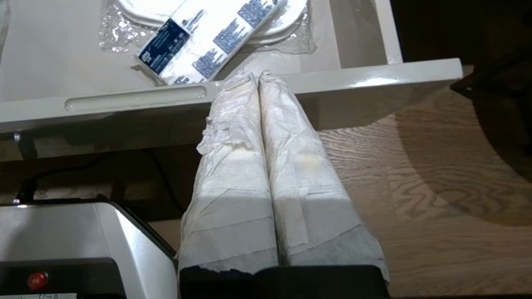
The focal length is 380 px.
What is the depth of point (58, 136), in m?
0.36
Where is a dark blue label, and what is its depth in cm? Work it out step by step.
Pixel: (171, 37)
Endpoints: (147, 66), (180, 26)
Size in the image = √((180 - 147)² + (66 - 26)²) = 52 px
True size ≈ 6.6 cm
Depth = focal length × true size / size in the image = 380 × 6.6 / 52 = 48.2 cm
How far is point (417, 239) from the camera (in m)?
0.81
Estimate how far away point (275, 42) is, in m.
0.51
